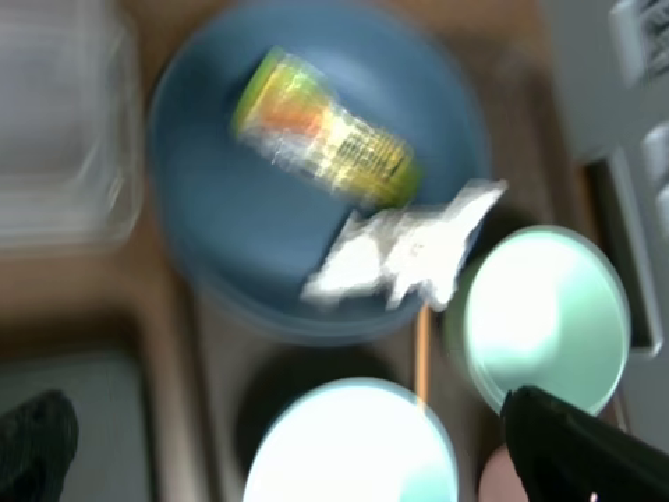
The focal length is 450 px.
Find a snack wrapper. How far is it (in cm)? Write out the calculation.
Position in the image: (297, 126)
Edge pixels: (250, 83), (408, 199)
Apparent size = √((408 − 250)² + (199 − 83)²) = 196 px
Physical size ≈ 12.8 cm
Distance = focal length × physical size ÷ apparent size = 450 × 12.8 ÷ 196 = 29.4 cm
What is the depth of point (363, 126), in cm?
30.1
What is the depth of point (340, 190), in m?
0.302
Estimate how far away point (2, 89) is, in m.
0.263
